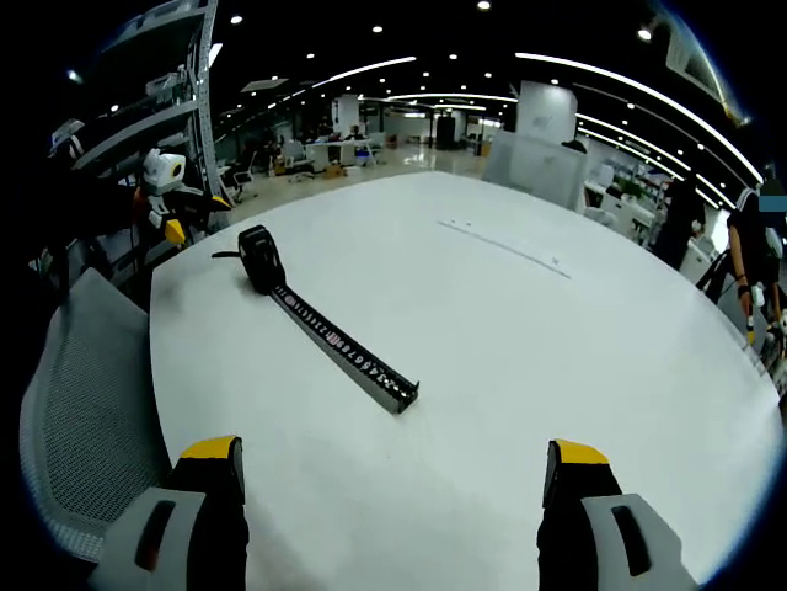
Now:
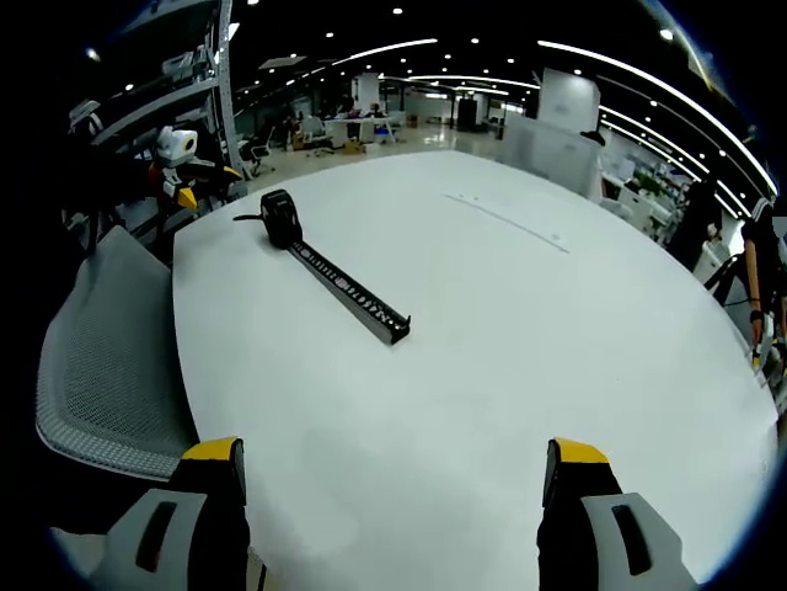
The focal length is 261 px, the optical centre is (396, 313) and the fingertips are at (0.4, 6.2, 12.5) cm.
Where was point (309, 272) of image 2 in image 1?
[295, 324]
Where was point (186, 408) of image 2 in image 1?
[166, 465]
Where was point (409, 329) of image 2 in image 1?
[417, 395]
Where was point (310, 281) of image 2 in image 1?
[297, 334]
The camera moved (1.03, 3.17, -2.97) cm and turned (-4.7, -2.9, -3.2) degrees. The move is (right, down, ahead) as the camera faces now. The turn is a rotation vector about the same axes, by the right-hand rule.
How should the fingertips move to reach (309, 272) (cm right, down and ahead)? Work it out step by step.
Match in image 1: (295, 324)
Lens distortion: too large to triangulate
Estimated depth ≈ 31.6 cm
Right of the camera ≈ -11.1 cm
Down from the camera ≈ -5.1 cm
Offset = (right, down, depth) - fingertips = (-11.1, -5.1, 31.6) - (0.4, 6.2, 12.5) = (-11.5, -11.3, 19.1) cm
Between the fingers? no
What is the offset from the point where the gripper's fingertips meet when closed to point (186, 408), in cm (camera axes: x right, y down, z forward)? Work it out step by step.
Match in image 1: (166, 465)
Lens distortion: too large to triangulate
Estimated depth ≈ 17.6 cm
Right of the camera ≈ -19.9 cm
Down from the camera ≈ 9.0 cm
Offset = (right, down, depth) - fingertips = (-19.9, 9.0, 17.6) - (0.4, 6.2, 12.5) = (-20.3, 2.8, 5.1) cm
Between the fingers? no
